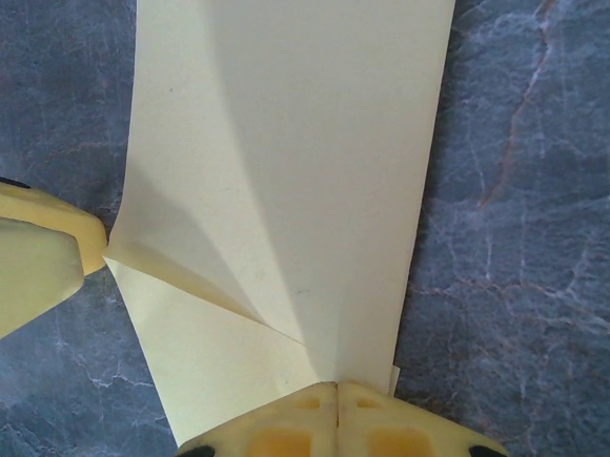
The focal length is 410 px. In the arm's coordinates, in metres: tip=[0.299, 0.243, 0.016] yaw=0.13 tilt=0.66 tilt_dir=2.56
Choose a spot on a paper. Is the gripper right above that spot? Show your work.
Paper: at (284, 115)
Going straight down, the gripper lands at: (345, 401)
Error right in the picture ≈ -0.014 m
Error up in the picture ≈ 0.066 m
Picture right, in the arm's axes = (cos(yaw), sin(yaw)) = (cos(0.13), sin(0.13)) = (0.992, 0.130)
Picture up, in the arm's axes = (-sin(yaw), cos(yaw)) = (-0.130, 0.992)
Move = error right * picture right + error up * picture up = -0.014 * (0.992, 0.130) + 0.066 * (-0.130, 0.992) = (-0.022, 0.064) m
Target = tip + move = (0.299, 0.243) + (-0.022, 0.064) = (0.277, 0.307) m
Length of the move = sqrt((-0.022)^2 + 0.064^2) = 0.068 m
Lined up (within 0.02 m)? 0.068 >= 0.02, so no
